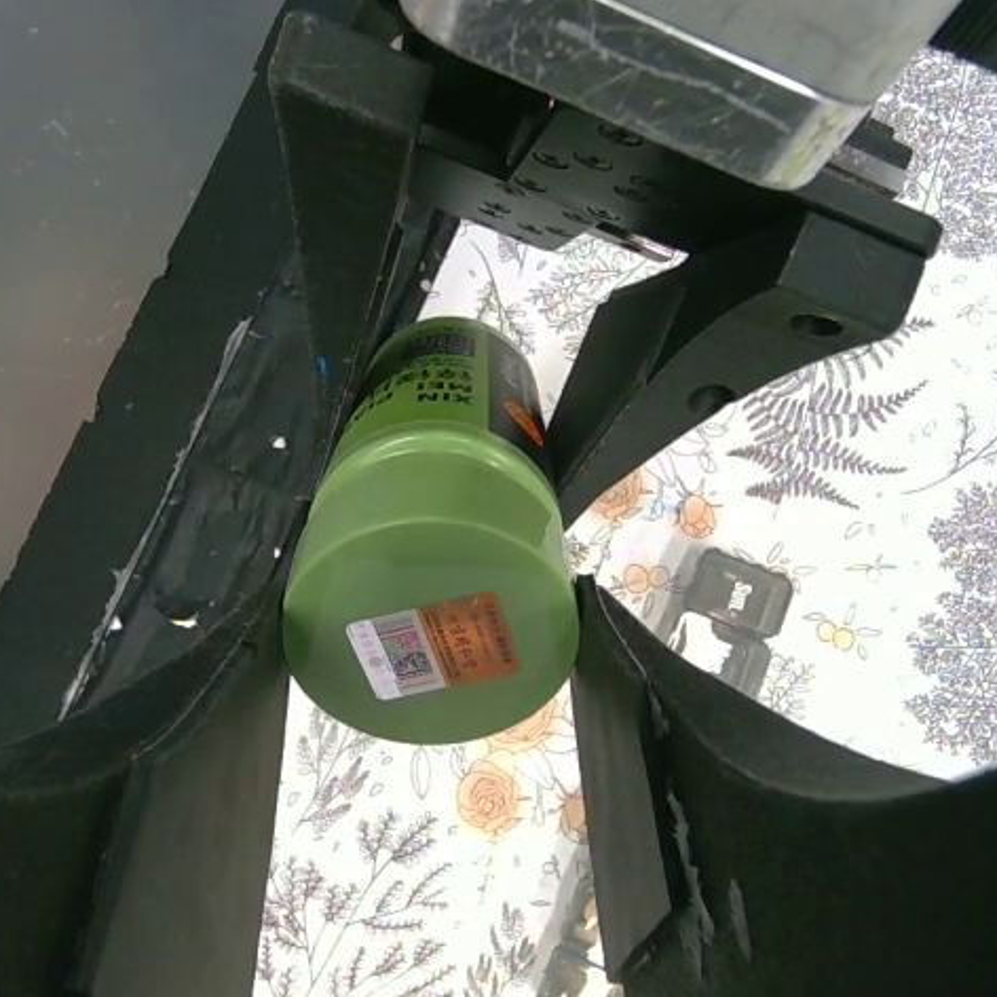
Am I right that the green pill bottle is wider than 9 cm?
no
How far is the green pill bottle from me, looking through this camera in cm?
13.5 cm
